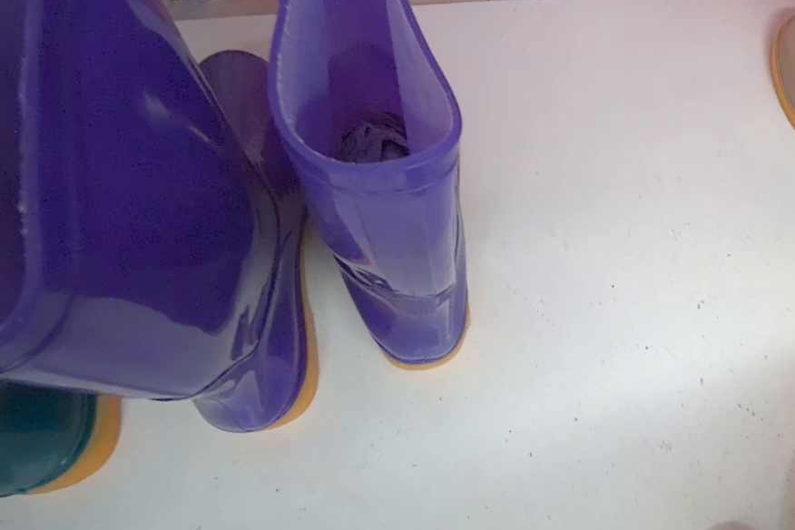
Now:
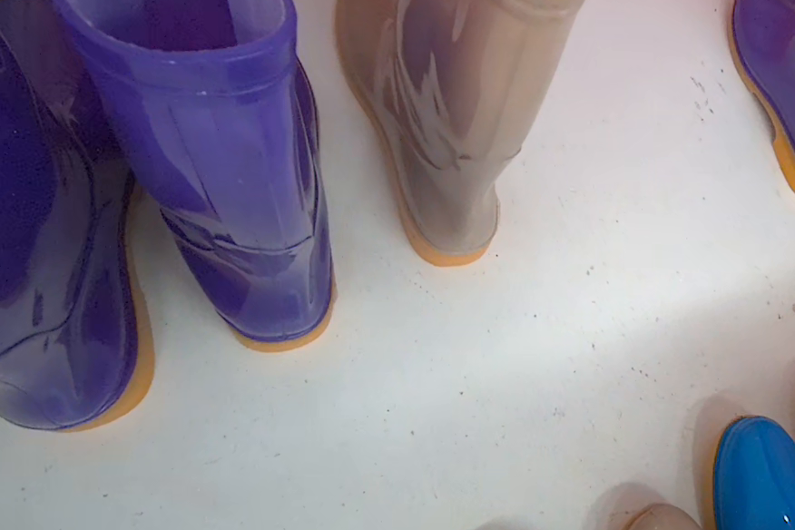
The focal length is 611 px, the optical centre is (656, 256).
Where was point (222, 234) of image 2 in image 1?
[381, 278]
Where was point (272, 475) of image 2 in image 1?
[409, 484]
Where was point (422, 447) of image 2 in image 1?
[538, 469]
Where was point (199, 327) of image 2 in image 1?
[355, 343]
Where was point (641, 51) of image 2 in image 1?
[759, 80]
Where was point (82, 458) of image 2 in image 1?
[260, 455]
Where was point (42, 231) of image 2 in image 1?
[243, 274]
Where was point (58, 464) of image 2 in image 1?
[242, 459]
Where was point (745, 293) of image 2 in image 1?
out of view
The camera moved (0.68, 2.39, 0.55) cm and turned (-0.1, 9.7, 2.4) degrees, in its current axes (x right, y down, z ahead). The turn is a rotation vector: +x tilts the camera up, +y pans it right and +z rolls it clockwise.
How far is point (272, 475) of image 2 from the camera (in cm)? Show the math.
In image 1: (409, 484)
Lens distortion: small, but non-square pixels can throw off triangulation
Depth by eye ≈ 33.9 cm
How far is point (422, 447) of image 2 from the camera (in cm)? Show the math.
In image 1: (538, 469)
Lens distortion: small, but non-square pixels can throw off triangulation
Depth by eye ≈ 37.3 cm
